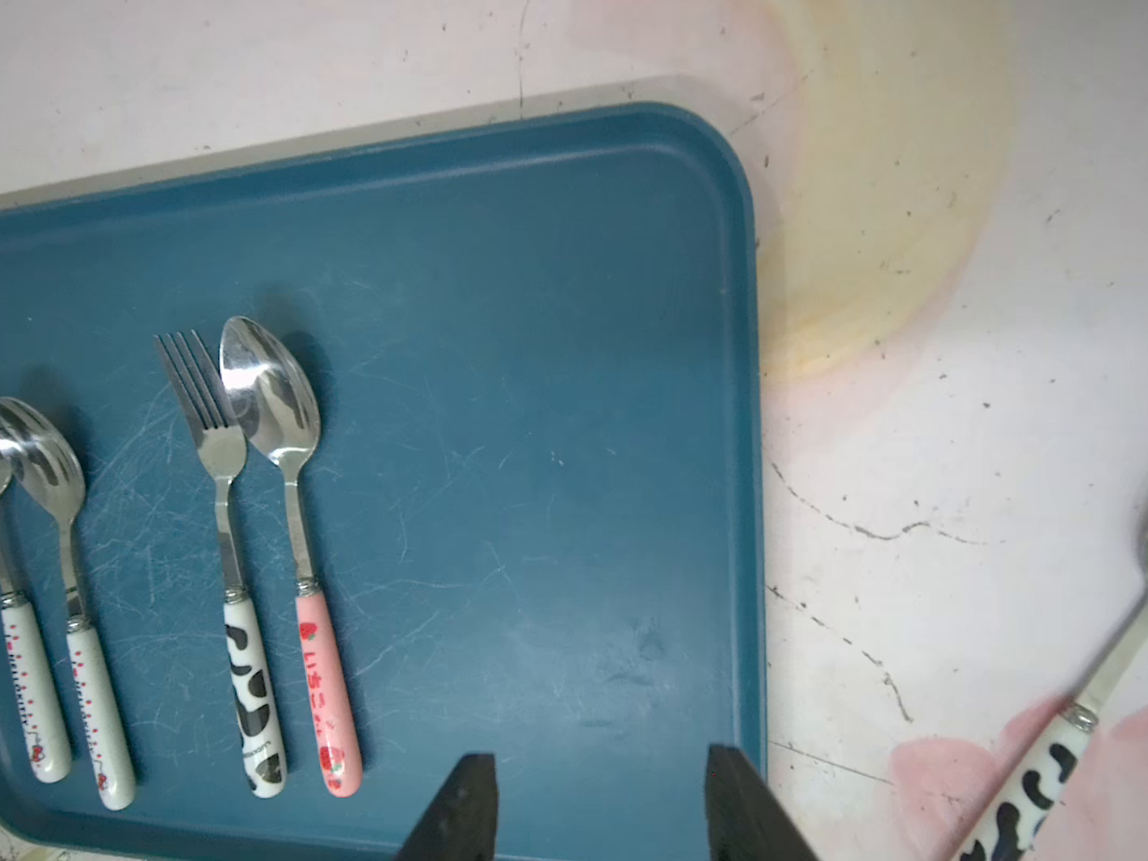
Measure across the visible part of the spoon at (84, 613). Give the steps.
True size ≈ 16.8 cm
Opposite edges: (22, 401), (136, 787)
Size in pixels = √((136 − 22)² + (787 − 401)²) = 402 px
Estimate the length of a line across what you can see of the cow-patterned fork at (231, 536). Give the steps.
True size ≈ 18.1 cm
Opposite edges: (189, 335), (283, 786)
Size in pixels = √((283 − 189)² + (786 − 335)²) = 461 px
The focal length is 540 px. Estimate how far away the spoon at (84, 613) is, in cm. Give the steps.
Depth = focal length × true size ÷ size in pixels = 540 × 16.8 ÷ 402 = 22.6 cm
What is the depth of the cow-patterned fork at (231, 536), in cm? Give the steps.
Depth = focal length × true size ÷ size in pixels = 540 × 18.1 ÷ 461 = 21.2 cm
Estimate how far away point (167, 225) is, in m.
0.214
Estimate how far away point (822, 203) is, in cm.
17.4
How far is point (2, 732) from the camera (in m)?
0.271
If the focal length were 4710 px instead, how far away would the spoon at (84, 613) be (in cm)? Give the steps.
Depth = focal length × true size ÷ size in pixels = 4710 × 16.8 ÷ 402 = 196.8 cm
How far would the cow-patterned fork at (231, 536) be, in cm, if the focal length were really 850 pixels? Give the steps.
Depth = focal length × true size ÷ size in pixels = 850 × 18.1 ÷ 461 = 33.4 cm
